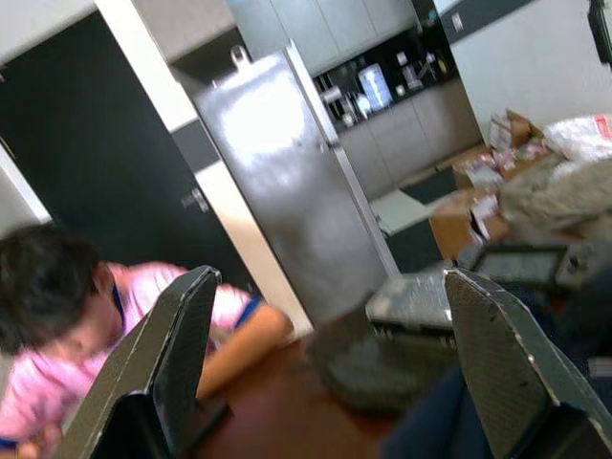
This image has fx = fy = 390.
What distance separates the surface at x=37, y=286 from the surface at x=379, y=334?
50.8 cm

How much distance separates the camera from the surface at x=513, y=306?
8.5 cm

what is distance of the surface at x=37, y=286 to the camera
56.7 cm

